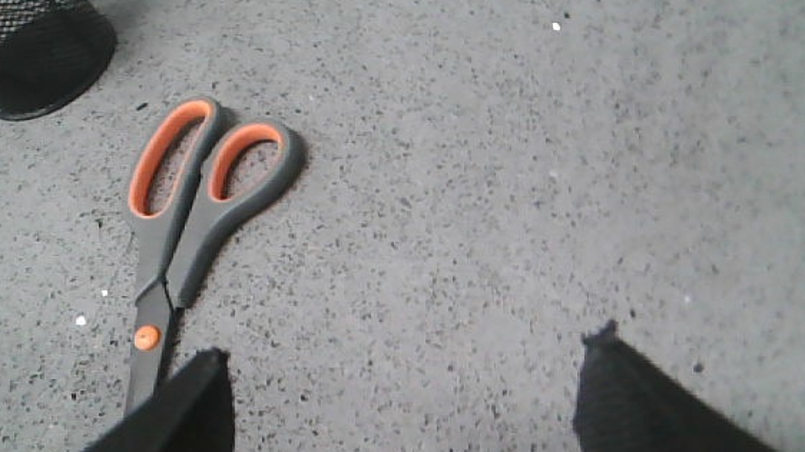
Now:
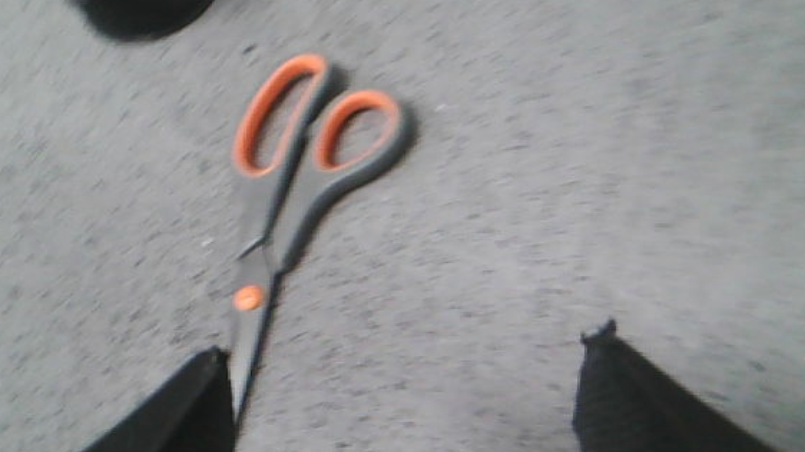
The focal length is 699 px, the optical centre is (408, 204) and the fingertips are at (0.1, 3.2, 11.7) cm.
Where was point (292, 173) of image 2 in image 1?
[187, 211]
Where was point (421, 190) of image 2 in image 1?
[315, 209]
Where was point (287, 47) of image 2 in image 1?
[179, 99]
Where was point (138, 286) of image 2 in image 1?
[36, 348]
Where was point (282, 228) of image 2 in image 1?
[177, 264]
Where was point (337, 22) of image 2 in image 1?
[226, 70]
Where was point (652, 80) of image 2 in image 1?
[524, 80]
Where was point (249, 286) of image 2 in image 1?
[146, 326]
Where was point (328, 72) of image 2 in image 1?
[217, 112]
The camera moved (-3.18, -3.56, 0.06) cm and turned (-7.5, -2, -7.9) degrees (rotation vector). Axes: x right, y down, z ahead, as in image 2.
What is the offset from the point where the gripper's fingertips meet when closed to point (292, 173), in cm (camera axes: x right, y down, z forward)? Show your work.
Match in image 1: (187, 211)
Lens distortion: small
Without the rotation = (187, 211) rotated by (7.5, 2, 7.9) degrees = (219, 91)
Parallax in y = 91 - 173 = -82 px
Pixels from centre = 91 - 204 = -113 px
Depth = (focal length × move down - pixels from centre × move ahead) / parallax = (699 × (-3.56) - (-113) × 0.06) / (-82) = (-2488.44 - (-6.78)) / (-82) = -2481.66 / (-82) = 30.3 cm
Right of the camera = (x - centre x) × depth / focal length = (292 - 408) × 30.3 / 699 = -5.0 cm
Down from the camera = (y - centre y) × depth / focal length = (173 - 204) × 30.3 / 699 = -1.3 cm
Offset = (right, down, depth) - fingertips = (-5.0, -1.3, 30.3) - (0.1, 3.2, 11.7) = (-5.1, -4.5, 18.6) cm
Would closing now pinch that exact spot? no
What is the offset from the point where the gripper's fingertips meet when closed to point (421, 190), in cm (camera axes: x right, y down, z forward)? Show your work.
Match in image 1: (315, 209)
Lens distortion: small
Without the rotation = (315, 209) rotated by (7.5, 2, 7.9) degrees = (346, 106)
Parallax in y = 106 - 190 = -84 px
Pixels from centre = 106 - 204 = -98 px
Depth = (focal length × move down - pixels from centre × move ahead) / parallax = (699 × (-3.56) - (-98) × 0.06) / (-84) = (-2488.44 - (-5.88)) / (-84) = -2482.56 / (-84) = 29.6 cm
Right of the camera = (x - centre x) × depth / focal length = (421 - 408) × 29.6 / 699 = 0.6 cm
Down from the camera = (y - centre y) × depth / focal length = (190 - 204) × 29.6 / 699 = -0.6 cm
Offset = (right, down, depth) - fingertips = (0.6, -0.6, 29.6) - (0.1, 3.2, 11.7) = (0.5, -3.8, 17.9) cm
Would closing now pinch that exact spot? no
